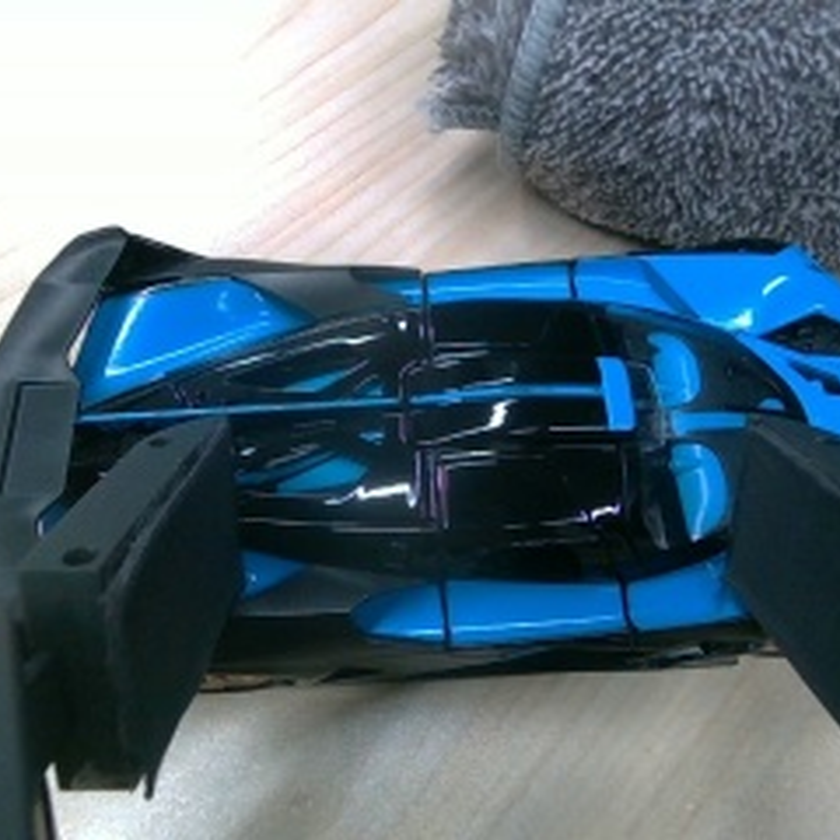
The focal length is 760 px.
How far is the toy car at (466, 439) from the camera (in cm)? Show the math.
Actual size: about 6.3 cm
Edges: (462, 674), (469, 271)
Apparent size = sqrt((469 - 462)^2 + (674 - 271)^2) = 403 px
Distance = focal length * actual size / apparent size = 760 * 6.3 / 403 = 11.9 cm
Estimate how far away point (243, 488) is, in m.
0.09
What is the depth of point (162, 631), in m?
0.07
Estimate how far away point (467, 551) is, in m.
0.11
